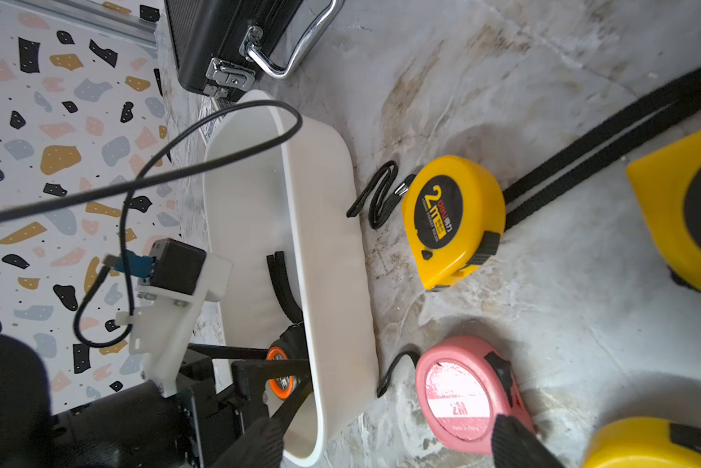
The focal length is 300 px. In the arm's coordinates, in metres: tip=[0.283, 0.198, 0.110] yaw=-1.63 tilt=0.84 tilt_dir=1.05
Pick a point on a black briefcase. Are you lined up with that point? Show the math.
Black briefcase: at (228, 28)
Spot straight below the gripper: (516, 345)
Offset right in the picture ≈ -0.230 m
Offset up in the picture ≈ 0.211 m
Picture right, in the arm's axes = (cos(yaw), sin(yaw)) = (cos(-1.63), sin(-1.63)) = (-0.059, -0.998)
Picture up, in the arm's axes = (-sin(yaw), cos(yaw)) = (0.998, -0.059)
Move = offset right × picture right + offset up × picture up = -0.230 × (-0.059, -0.998) + 0.211 × (0.998, -0.059) = (0.224, 0.217) m
Target = tip + move = (0.283, 0.198) + (0.224, 0.217) = (0.507, 0.415) m
Distance to move = √(0.224² + 0.217²) = 0.312 m
Lined up (within 0.02 m)? 0.312 ≥ 0.02, so no
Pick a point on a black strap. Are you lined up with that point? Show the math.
Black strap: at (383, 386)
Spot straight below the gripper: (516, 345)
Offset right in the picture ≈ -0.097 m
Offset up in the picture ≈ -0.057 m
Picture right, in the arm's axes = (cos(yaw), sin(yaw)) = (cos(-1.63), sin(-1.63)) = (-0.059, -0.998)
Picture up, in the arm's axes = (-sin(yaw), cos(yaw)) = (0.998, -0.059)
Move = offset right × picture right + offset up × picture up = -0.097 × (-0.059, -0.998) + (-0.057) × (0.998, -0.059) = (-0.051, 0.100) m
Target = tip + move = (0.283, 0.198) + (-0.051, 0.100) = (0.232, 0.298) m
Distance to move = √((-0.051)² + 0.100²) = 0.112 m
Lined up (within 0.02 m)? 0.112 ≥ 0.02, so no
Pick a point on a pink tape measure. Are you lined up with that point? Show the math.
Pink tape measure: at (464, 377)
Spot straight below the gripper: (516, 345)
Offset right in the picture ≈ -0.019 m
Offset up in the picture ≈ -0.016 m
Picture right, in the arm's axes = (cos(yaw), sin(yaw)) = (cos(-1.63), sin(-1.63)) = (-0.059, -0.998)
Picture up, in the arm's axes = (-sin(yaw), cos(yaw)) = (0.998, -0.059)
Move = offset right × picture right + offset up × picture up = -0.019 × (-0.059, -0.998) + (-0.016) × (0.998, -0.059) = (-0.015, 0.020) m
Target = tip + move = (0.283, 0.198) + (-0.015, 0.020) = (0.268, 0.218) m
Distance to move = √((-0.015)² + 0.020²) = 0.025 m
Lined up (within 0.02 m)? 0.025 ≥ 0.02, so no
